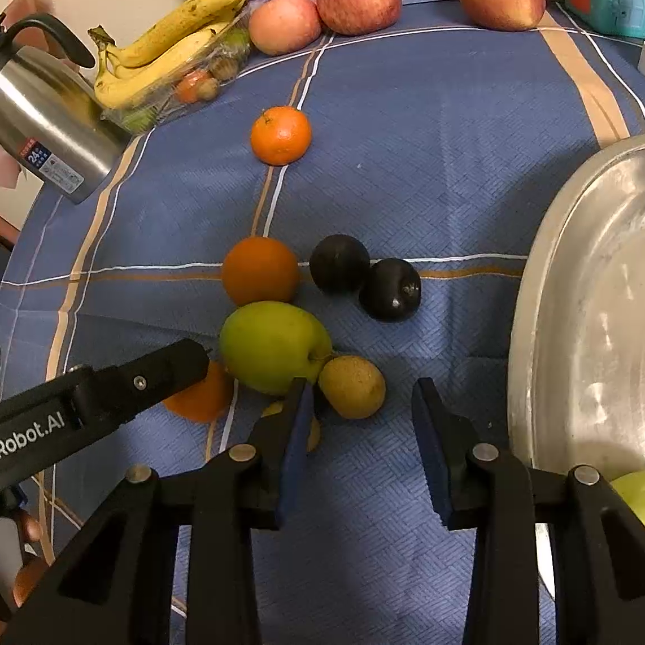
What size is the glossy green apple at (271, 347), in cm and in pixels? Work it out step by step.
Real size ≈ 3.8 cm
Edges: (248, 386), (297, 306)
Size in the image = √((297 − 248)² + (386 − 306)²) = 94 px
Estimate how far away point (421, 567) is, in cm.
10.6
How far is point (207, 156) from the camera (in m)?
0.238
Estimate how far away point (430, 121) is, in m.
0.182
